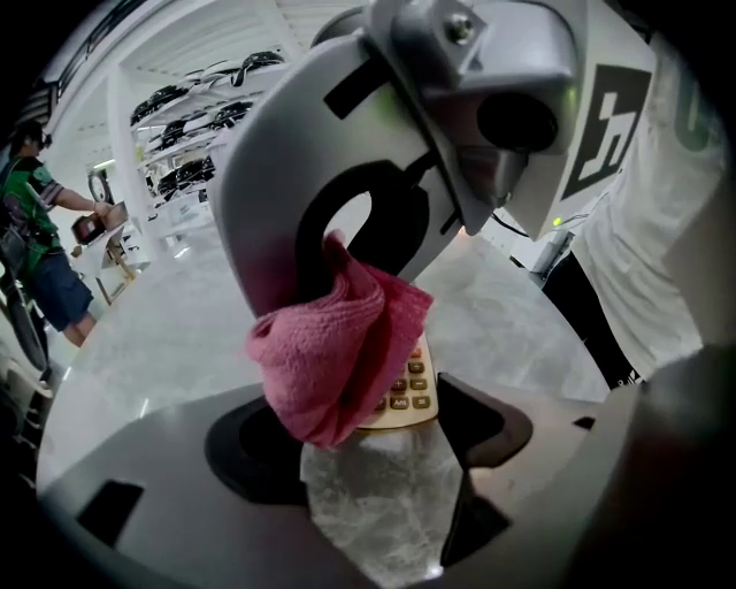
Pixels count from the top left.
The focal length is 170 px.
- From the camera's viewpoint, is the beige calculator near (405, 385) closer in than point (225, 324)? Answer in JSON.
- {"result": true}
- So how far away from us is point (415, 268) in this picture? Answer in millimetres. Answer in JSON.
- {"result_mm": 107}
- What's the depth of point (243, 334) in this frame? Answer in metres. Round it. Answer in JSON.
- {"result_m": 0.12}
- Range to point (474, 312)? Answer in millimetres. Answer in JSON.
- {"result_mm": 175}
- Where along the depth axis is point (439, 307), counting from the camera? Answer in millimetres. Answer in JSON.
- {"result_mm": 175}
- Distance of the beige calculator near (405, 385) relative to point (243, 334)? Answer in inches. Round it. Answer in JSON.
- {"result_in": 5}
